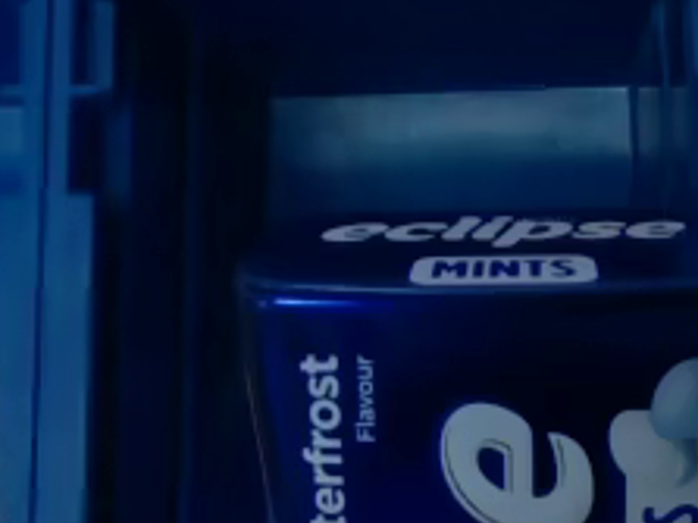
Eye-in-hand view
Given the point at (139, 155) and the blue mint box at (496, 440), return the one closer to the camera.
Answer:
the blue mint box at (496, 440)
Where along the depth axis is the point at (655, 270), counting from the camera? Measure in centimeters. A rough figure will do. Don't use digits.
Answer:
six centimetres
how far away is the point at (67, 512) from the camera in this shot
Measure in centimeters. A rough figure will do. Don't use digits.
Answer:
fourteen centimetres
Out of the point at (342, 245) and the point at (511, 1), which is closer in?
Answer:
the point at (342, 245)
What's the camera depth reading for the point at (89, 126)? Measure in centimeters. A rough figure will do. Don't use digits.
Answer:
fifteen centimetres
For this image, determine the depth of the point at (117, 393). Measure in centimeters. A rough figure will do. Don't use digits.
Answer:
fifteen centimetres
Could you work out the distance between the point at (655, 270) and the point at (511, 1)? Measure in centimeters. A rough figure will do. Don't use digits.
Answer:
thirteen centimetres
